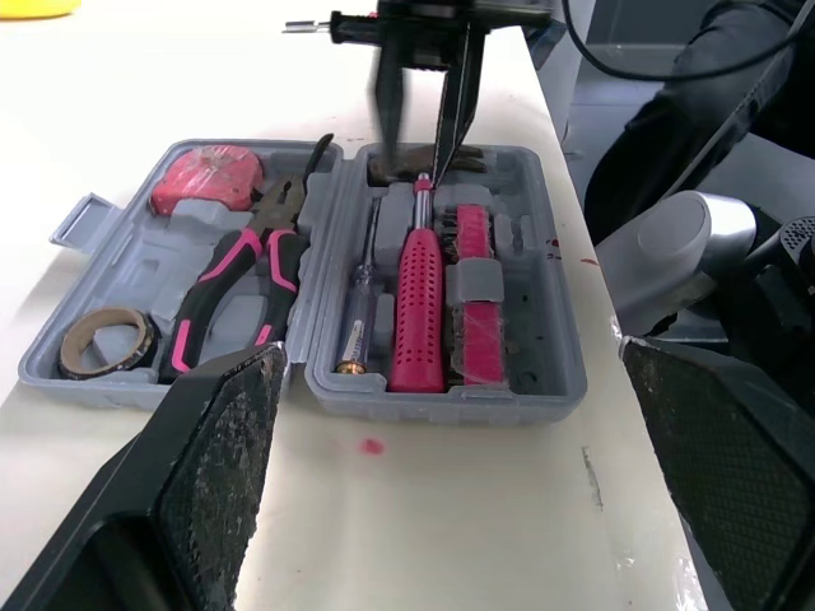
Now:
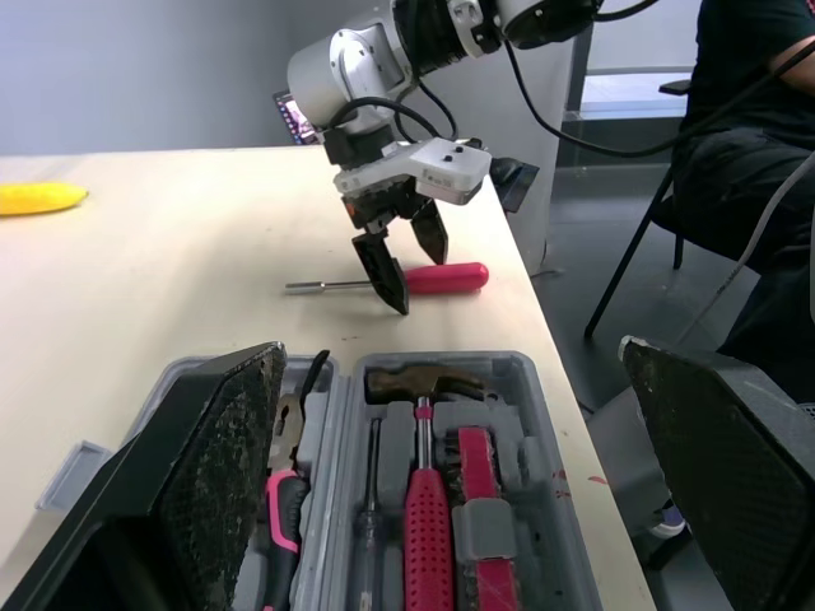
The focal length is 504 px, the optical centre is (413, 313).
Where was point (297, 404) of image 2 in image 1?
[299, 181]
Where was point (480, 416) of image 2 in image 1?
[480, 198]
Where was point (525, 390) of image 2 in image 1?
[527, 179]
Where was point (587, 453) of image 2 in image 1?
[583, 241]
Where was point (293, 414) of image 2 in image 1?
[295, 188]
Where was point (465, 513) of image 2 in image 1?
[457, 268]
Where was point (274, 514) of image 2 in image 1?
[274, 261]
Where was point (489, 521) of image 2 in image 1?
[480, 275]
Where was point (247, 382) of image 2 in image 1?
on the gripper
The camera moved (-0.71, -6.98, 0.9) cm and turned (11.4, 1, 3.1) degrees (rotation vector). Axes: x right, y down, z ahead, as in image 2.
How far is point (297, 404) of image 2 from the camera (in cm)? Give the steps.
Match in image 1: (299, 181)
Lens distortion: small
Corrected for the turn = (299, 181) rotated by (-11.4, -1, -3.1) degrees = (289, 290)
Parallax in y = 290 - 404 = -114 px
Pixels from centre = 290 - 313 = -23 px
Depth = (focal length * move down - pixels from centre * move ahead) / parallax = (504 * (-6.98) - (-23) * 0.9) / (-114) = (-3517.92 - (-20.7)) / (-114) = -3497.22 / (-114) = 30.7 cm
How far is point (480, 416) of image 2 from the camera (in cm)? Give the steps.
Match in image 1: (480, 198)
Lens distortion: small
Corrected for the turn = (480, 198) rotated by (-11.4, -1, -3.1) degrees = (466, 297)
Parallax in y = 297 - 416 = -119 px
Pixels from centre = 297 - 313 = -16 px
Depth = (focal length * move down - pixels from centre * move ahead) / parallax = (504 * (-6.98) - (-16) * 0.9) / (-119) = (-3517.92 - (-14.4)) / (-119) = -3503.52 / (-119) = 29.4 cm
